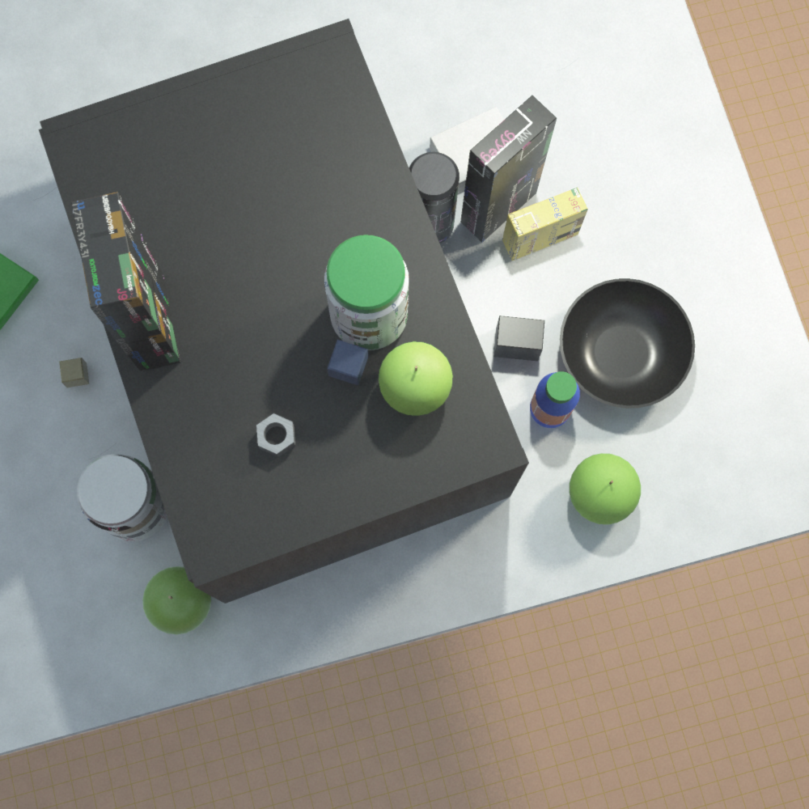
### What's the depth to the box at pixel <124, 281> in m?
0.95m.

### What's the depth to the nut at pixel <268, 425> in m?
1.10m.

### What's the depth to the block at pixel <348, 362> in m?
1.10m.

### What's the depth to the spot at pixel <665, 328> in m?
1.33m.

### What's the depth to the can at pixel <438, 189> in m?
1.23m.

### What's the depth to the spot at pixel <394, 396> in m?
1.07m.

